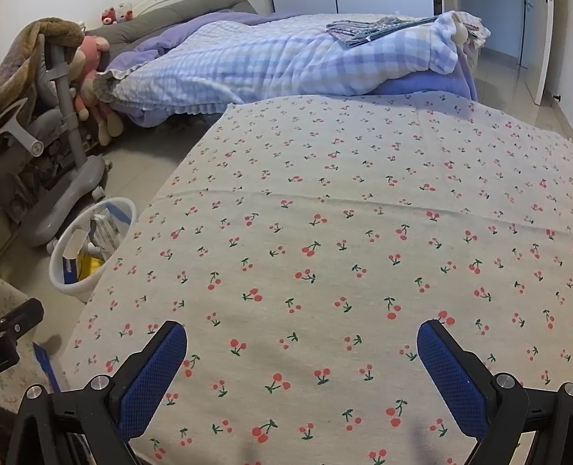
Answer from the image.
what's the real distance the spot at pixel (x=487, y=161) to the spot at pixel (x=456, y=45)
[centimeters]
Approximately 25.3 cm.
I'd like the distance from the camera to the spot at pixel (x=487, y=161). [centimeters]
Approximately 30.1 cm.
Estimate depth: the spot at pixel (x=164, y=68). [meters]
Approximately 0.869 m.
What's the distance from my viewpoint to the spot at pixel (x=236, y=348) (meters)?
Approximately 0.194 m.
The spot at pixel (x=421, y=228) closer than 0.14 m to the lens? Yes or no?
No.
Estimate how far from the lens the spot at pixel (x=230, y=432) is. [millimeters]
Approximately 148 mm.
